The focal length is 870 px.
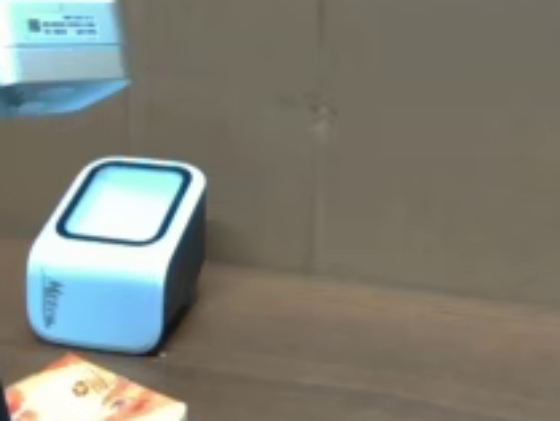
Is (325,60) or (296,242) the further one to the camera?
(296,242)

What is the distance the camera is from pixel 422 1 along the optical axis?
573 millimetres

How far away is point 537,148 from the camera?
578 millimetres

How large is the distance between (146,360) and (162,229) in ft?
0.266

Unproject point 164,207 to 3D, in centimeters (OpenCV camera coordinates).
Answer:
(-7.2, -0.1, 55.3)

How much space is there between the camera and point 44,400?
234mm

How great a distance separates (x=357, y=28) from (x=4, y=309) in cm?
30.2

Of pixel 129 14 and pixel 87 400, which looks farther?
pixel 129 14

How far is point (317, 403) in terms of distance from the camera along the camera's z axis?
48.0cm

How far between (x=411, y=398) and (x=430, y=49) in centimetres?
23.2

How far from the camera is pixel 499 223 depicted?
0.599 metres

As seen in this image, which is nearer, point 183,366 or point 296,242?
point 183,366

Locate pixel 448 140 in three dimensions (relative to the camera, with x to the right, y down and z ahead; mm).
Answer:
(114, -46, 594)

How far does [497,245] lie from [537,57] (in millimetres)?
128

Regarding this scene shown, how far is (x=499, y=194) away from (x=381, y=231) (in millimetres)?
87

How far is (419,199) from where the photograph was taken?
0.612 metres

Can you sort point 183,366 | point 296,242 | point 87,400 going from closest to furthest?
point 87,400 < point 183,366 < point 296,242

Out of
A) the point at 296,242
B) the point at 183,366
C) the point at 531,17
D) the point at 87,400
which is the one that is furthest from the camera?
the point at 296,242

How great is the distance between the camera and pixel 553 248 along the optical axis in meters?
0.592

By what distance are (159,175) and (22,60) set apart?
0.361 m

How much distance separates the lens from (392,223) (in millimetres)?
623

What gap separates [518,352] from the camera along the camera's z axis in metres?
0.542

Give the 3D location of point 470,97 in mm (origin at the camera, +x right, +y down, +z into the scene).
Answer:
(125, -73, 581)
